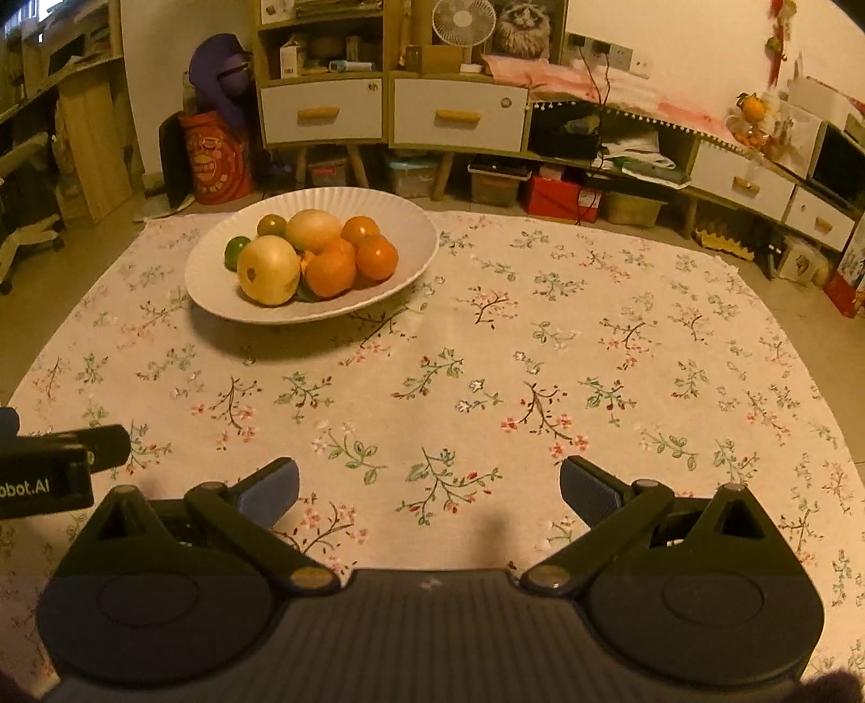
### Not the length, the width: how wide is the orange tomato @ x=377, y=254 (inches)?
1.2 inches

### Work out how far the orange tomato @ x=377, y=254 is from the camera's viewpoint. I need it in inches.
10.9 inches

